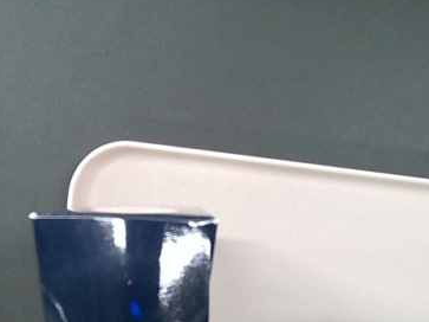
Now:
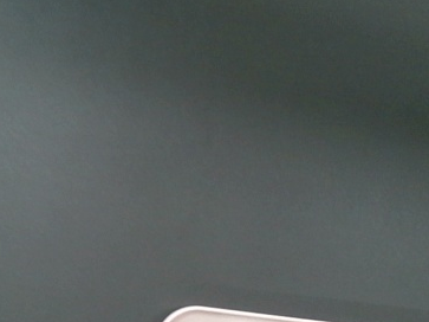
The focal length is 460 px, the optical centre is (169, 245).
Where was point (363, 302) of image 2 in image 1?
[363, 138]
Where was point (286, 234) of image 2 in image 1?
[252, 43]
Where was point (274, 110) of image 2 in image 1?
out of view
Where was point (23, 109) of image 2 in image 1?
out of view
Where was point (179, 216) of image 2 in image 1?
[100, 19]
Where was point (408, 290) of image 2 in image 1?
[428, 120]
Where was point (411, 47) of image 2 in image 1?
out of view
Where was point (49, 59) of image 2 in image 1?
out of view
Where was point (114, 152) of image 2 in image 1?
out of view
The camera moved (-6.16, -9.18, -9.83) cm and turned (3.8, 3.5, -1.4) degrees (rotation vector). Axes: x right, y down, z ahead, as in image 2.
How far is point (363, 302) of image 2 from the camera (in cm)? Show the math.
In image 1: (363, 138)
Lens distortion: small
With the camera's turn undone = (363, 138) rotated by (-3.8, -3.5, 1.4) degrees = (331, 176)
Disparity in y = 176 − 302 = -126 px
Pixels from centre = 176 − 245 = -69 px
Depth = (focal length × move down − pixels from centre × move ahead) ÷ disparity = (460 × (-9.18) − (-69) × (-9.83)) ÷ (-126) = (-4222.8 − 678.27) ÷ (-126) = -4901.07 ÷ (-126) = 38.9 cm
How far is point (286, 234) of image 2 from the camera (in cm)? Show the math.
In image 1: (252, 43)
Lens distortion: small
With the camera's turn undone = (252, 43) rotated by (-3.8, -3.5, 1.4) degrees = (226, 82)
Disparity in y = 82 − 234 = -152 px
Pixels from centre = 82 − 245 = -163 px
Depth = (focal length × move down − pixels from centre × move ahead) ÷ disparity = (460 × (-9.18) − (-163) × (-9.83)) ÷ (-152) = (-4222.8 − 1602.29) ÷ (-152) = -5825.09 ÷ (-152) = 38.3 cm
